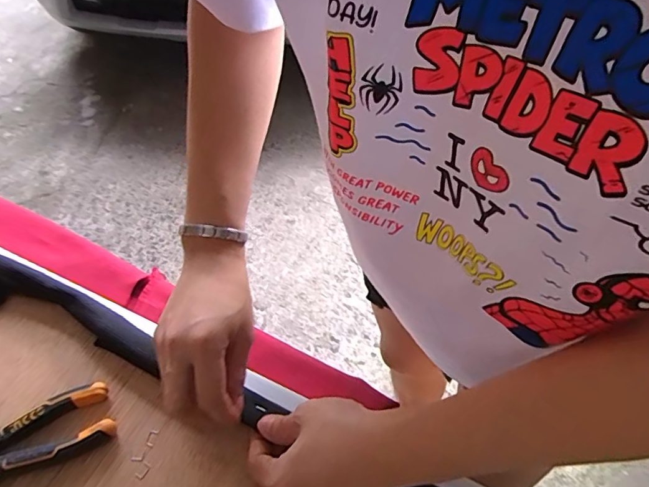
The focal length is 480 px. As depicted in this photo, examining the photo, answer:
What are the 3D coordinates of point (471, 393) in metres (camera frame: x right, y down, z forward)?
(0.087, 0.089, 0.296)

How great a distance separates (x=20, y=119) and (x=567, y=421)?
6.808 feet

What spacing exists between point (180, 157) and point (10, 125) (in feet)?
2.213

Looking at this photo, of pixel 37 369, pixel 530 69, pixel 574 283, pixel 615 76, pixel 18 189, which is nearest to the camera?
pixel 615 76

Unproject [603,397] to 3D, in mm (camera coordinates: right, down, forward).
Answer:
(140, 77, 255)

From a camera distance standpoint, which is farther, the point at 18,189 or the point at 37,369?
the point at 18,189

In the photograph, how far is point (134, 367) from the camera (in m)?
0.441

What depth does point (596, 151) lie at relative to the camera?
20.3 cm

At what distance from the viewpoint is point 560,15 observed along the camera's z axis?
0.646 ft

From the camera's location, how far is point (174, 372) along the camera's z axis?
1.138 ft

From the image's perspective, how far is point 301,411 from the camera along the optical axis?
13.83 inches

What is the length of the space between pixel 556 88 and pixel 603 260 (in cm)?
8.3

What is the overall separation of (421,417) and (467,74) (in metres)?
0.199

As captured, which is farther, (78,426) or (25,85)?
(25,85)

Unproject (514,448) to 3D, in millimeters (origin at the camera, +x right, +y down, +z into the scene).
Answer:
(104, 113, 278)

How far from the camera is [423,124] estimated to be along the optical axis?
282 millimetres

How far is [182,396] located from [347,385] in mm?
186

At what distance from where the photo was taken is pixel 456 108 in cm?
26.0

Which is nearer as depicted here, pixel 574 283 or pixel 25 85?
pixel 574 283

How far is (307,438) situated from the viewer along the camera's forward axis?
32.8 centimetres

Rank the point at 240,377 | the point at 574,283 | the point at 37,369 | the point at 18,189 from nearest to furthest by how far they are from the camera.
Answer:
1. the point at 574,283
2. the point at 240,377
3. the point at 37,369
4. the point at 18,189

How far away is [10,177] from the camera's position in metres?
1.608

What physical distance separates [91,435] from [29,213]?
0.326 meters
